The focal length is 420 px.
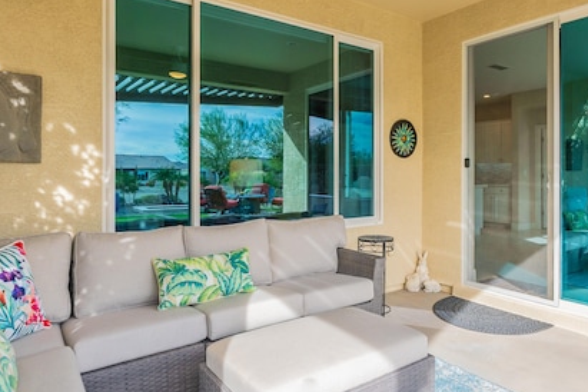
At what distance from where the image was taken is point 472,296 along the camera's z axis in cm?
424

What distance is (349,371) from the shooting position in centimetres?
183

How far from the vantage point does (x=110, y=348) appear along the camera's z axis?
2.31 meters

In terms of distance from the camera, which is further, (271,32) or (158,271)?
(271,32)

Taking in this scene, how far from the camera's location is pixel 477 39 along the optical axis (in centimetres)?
417

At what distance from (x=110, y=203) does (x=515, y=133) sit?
3.61m

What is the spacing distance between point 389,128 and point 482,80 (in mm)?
1116

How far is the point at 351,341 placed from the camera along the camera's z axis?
2026mm

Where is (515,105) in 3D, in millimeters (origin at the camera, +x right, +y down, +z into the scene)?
(2212, -905, 3888)

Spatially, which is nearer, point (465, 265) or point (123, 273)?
point (123, 273)

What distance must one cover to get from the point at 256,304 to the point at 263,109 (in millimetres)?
1892

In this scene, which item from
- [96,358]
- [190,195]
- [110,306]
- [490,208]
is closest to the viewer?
[96,358]

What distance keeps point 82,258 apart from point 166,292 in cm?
53

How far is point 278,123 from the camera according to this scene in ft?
13.1

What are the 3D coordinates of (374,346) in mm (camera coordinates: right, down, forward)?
(384, 703, 1969)

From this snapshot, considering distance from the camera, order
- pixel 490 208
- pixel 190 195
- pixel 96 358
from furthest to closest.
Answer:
pixel 490 208 > pixel 190 195 > pixel 96 358

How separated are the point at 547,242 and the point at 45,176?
402 cm

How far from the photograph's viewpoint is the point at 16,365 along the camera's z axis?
1876mm

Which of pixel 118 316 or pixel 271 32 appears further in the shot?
pixel 271 32

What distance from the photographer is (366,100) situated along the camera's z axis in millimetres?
4583

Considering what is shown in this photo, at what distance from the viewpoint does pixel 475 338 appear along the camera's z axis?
323cm

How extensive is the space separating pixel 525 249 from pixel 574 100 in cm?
146

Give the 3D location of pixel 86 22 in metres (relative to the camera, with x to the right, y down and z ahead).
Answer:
(-1.41, -1.21, 3.12)
